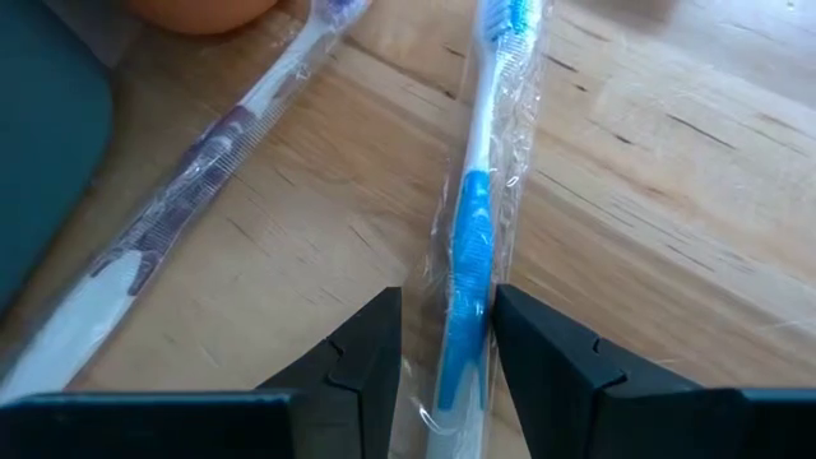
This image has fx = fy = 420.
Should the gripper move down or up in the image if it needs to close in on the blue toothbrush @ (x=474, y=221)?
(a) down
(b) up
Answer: (b)
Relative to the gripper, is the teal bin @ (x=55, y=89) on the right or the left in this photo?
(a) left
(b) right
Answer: (a)
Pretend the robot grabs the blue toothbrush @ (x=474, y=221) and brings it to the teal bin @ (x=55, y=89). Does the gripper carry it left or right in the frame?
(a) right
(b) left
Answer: (b)
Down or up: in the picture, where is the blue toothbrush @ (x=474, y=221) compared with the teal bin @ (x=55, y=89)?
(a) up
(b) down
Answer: (b)
